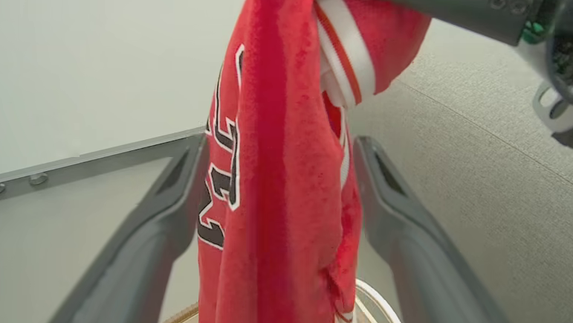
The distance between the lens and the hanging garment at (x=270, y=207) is 5 in.
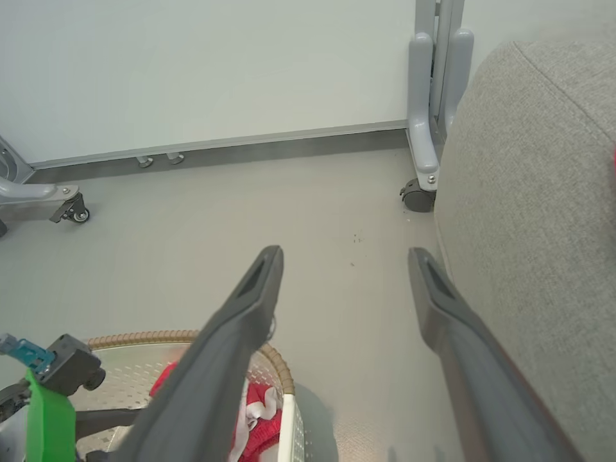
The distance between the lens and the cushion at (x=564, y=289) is 6 in.
